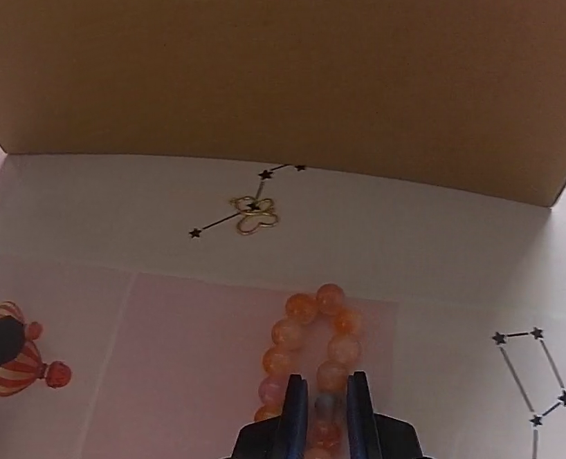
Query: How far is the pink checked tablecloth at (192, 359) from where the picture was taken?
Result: about 13.3 cm
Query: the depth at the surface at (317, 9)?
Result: about 11.4 cm
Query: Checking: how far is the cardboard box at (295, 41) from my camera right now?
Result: about 12.6 cm
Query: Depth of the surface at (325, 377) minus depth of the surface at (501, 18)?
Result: about 2.5 cm
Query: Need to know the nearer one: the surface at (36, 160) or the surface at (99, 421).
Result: the surface at (99, 421)
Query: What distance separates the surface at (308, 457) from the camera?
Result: about 10.7 cm
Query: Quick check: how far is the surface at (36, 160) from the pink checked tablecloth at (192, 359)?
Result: about 15.9 cm
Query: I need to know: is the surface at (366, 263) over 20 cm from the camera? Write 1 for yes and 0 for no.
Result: 0
